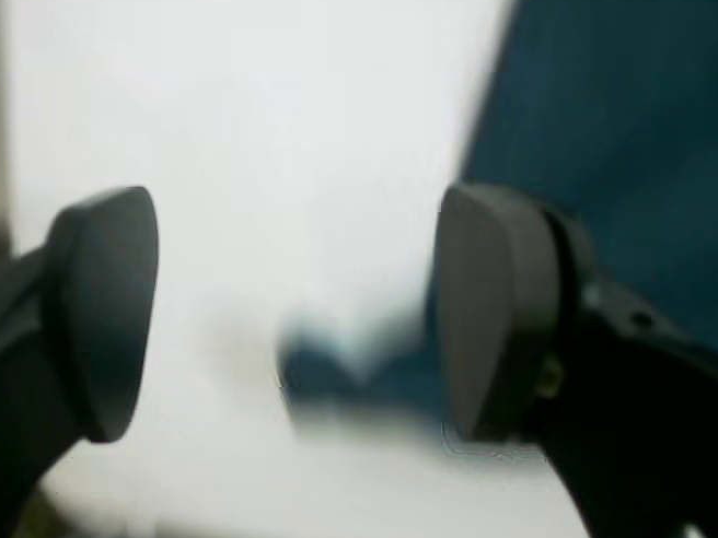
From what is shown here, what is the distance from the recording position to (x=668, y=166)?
0.773 feet

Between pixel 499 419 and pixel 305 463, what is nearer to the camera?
pixel 499 419

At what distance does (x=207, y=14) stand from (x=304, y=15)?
1.89 inches

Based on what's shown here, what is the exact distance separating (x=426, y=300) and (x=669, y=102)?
121mm

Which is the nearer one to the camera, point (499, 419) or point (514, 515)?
point (499, 419)

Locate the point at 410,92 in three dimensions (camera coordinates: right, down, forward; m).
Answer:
(0.022, -0.076, 0.257)

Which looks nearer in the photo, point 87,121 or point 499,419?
point 499,419

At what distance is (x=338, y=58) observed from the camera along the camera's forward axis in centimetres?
26.3

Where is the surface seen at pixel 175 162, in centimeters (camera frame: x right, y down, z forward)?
(-9.0, -5.2, 28.4)

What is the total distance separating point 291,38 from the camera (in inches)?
10.51

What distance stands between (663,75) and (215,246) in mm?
202

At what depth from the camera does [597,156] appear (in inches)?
9.50

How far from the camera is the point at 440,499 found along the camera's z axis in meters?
0.266

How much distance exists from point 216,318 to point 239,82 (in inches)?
4.48

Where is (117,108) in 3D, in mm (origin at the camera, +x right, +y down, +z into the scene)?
(-120, -80, 286)

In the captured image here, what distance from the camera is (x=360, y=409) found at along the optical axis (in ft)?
0.894

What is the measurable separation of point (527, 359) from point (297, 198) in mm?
201

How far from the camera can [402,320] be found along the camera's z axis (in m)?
0.265

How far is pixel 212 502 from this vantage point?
0.963 feet

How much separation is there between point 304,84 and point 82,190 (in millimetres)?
127

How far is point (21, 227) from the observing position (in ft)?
0.994
